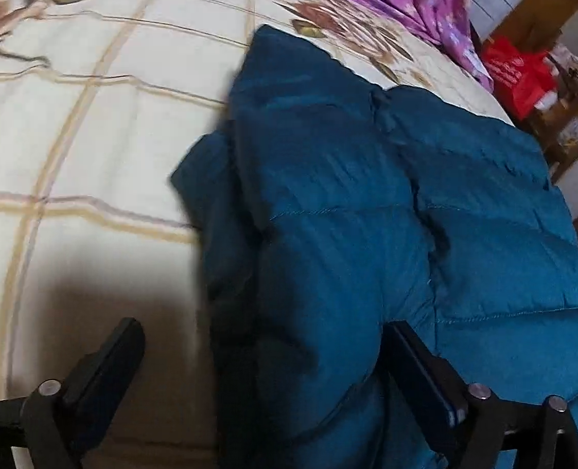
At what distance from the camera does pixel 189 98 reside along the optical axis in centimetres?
18.4

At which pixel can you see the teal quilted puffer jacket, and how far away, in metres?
[371,235], 0.123 metres

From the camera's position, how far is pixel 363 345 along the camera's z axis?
0.10m

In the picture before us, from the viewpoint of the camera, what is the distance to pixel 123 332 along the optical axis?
0.09 m

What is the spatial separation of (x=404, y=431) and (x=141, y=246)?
0.423 feet

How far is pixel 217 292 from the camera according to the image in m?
0.12

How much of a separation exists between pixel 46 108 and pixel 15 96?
0.096ft

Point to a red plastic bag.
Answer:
(518, 73)

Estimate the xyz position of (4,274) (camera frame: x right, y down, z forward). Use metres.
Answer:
(-0.117, 0.016, 0.091)

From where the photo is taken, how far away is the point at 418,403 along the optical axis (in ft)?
0.26

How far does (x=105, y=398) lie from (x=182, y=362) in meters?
0.05

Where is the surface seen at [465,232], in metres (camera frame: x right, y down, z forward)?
(0.101, -0.002, 0.161)

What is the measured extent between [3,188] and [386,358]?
18.4cm

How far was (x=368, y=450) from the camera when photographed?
0.08 m

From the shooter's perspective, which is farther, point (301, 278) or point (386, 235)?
point (386, 235)

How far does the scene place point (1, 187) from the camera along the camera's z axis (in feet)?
0.34

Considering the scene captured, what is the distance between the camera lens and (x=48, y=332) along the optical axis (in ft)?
0.30

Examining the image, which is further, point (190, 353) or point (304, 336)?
point (190, 353)

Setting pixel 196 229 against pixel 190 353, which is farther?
pixel 196 229
